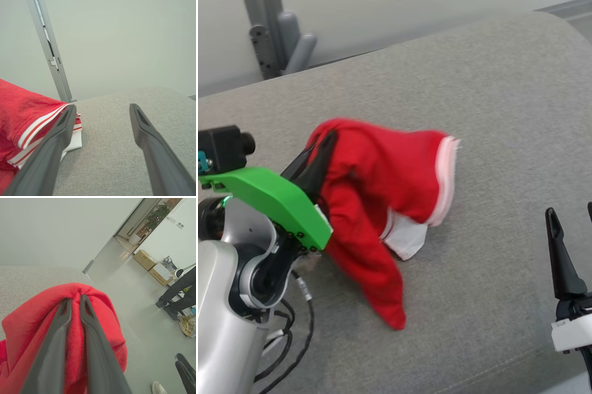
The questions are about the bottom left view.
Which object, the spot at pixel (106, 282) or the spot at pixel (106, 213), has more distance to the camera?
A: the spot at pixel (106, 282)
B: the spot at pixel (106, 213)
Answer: A
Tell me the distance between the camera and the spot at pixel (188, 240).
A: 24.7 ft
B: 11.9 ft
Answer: B
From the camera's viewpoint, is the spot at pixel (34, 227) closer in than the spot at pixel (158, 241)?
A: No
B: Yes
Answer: B
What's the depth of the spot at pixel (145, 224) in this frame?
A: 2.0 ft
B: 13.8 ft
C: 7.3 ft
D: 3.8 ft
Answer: B
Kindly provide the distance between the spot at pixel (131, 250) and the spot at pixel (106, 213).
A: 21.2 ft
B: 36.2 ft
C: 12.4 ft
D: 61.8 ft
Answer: C
